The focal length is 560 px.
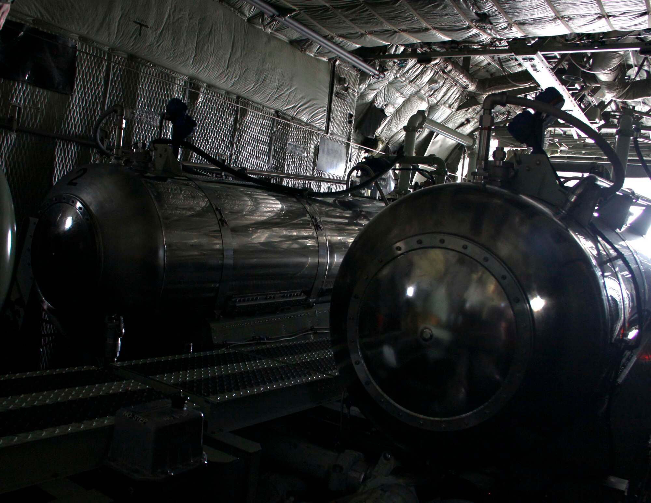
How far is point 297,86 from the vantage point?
24.0 ft

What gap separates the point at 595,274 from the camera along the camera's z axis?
2207mm

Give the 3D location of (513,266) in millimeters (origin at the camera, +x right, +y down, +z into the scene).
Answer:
(743, 61, 2217)

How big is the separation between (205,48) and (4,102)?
2.26 m

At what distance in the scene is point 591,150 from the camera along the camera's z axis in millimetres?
12797

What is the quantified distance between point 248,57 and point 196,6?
0.93 metres

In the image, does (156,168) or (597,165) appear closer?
(597,165)

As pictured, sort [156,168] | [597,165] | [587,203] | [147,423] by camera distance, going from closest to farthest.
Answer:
[147,423] → [587,203] → [597,165] → [156,168]

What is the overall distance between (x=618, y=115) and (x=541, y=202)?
9242 millimetres

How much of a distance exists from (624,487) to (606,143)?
156 centimetres

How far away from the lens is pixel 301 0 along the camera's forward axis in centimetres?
559

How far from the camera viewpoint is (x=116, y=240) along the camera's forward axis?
358cm

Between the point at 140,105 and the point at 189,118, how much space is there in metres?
1.00

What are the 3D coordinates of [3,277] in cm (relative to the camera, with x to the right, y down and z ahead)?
(-151, 12, 261)

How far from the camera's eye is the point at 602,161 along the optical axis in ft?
45.5

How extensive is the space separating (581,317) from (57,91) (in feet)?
14.2

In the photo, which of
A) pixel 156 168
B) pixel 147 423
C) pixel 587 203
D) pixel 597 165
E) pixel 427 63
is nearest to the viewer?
pixel 147 423

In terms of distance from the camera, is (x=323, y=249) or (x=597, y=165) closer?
(x=597, y=165)

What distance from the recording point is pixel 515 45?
21.7 feet

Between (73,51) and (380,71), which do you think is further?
(380,71)

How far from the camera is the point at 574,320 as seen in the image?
7.10ft

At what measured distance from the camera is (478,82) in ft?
31.5

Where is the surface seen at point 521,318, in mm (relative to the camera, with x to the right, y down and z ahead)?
(759, 260, 2162)
